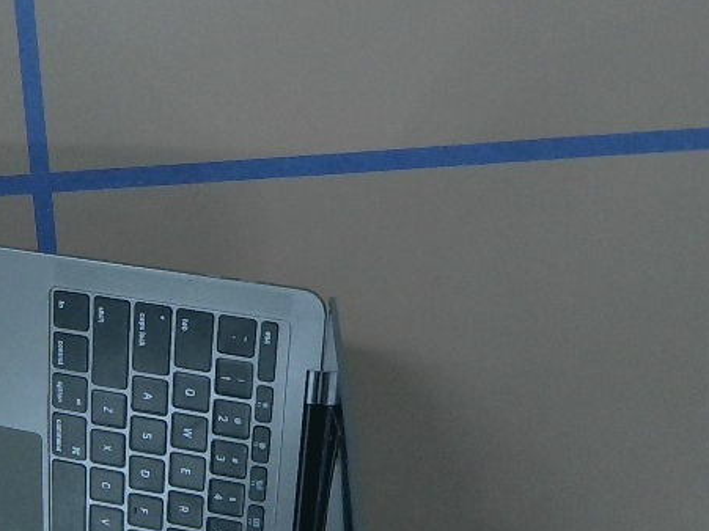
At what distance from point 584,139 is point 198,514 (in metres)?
0.238

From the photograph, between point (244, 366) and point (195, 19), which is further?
point (195, 19)

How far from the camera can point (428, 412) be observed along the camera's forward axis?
1.198 ft

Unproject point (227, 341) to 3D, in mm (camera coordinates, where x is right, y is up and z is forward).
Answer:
(-47, -28, 266)

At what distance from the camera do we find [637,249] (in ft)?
1.152

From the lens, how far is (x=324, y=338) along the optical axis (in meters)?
0.262

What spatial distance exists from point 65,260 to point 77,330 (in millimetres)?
28

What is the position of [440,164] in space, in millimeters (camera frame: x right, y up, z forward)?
(41, 49, 352)

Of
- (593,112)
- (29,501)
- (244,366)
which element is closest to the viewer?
(244,366)

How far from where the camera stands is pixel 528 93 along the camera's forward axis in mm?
346

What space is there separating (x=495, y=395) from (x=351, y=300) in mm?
84

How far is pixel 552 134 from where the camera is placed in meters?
0.347

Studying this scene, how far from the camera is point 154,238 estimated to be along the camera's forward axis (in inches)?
14.23

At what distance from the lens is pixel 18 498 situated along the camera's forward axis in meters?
0.290

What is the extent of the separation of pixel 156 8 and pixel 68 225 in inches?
4.58

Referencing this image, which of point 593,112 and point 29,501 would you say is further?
point 593,112

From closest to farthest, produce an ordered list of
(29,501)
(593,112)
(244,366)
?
(244,366), (29,501), (593,112)

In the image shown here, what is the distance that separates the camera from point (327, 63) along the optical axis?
34.9cm

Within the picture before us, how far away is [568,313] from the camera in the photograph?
1.168 feet

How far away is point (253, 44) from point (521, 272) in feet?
0.554

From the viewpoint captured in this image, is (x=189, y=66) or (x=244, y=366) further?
(x=189, y=66)

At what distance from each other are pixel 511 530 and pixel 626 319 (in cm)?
11.9

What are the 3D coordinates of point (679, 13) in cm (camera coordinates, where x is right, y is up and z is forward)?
(14.7, 11.4, 33.9)
